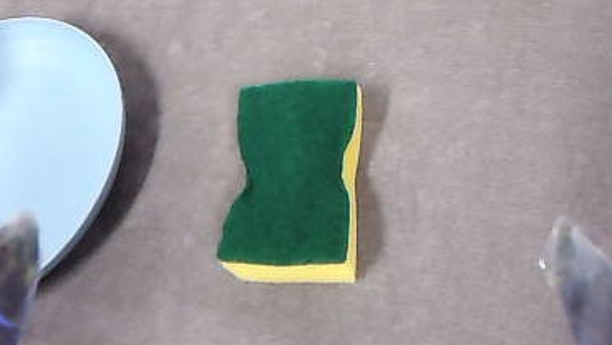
(1) How far does the plate seen at (5, 126) sit to either side of the jaws?
Solution: Left: 19.2 cm.
(2) How far does the sponge seen at (289, 231) sit to either side of the jaws?
Solution: Left: 0.5 cm.
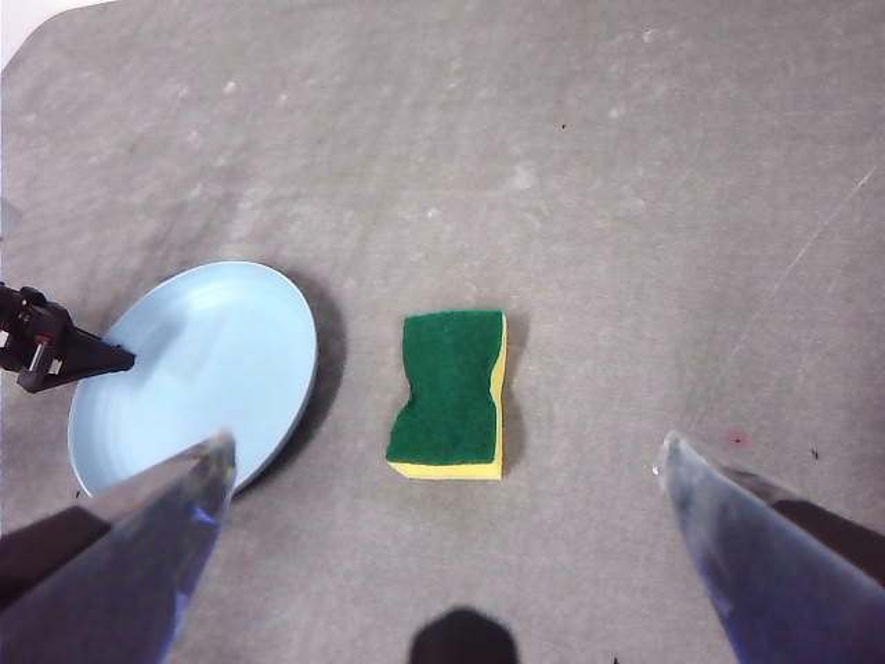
(3) How far does the sponge seen at (447, 436) sit to either side of the jaws?
Solution: Left: 0.3 cm.
(4) How far does the plate seen at (219, 338) sit to either side of the jaws?
Solution: Left: 18.3 cm.
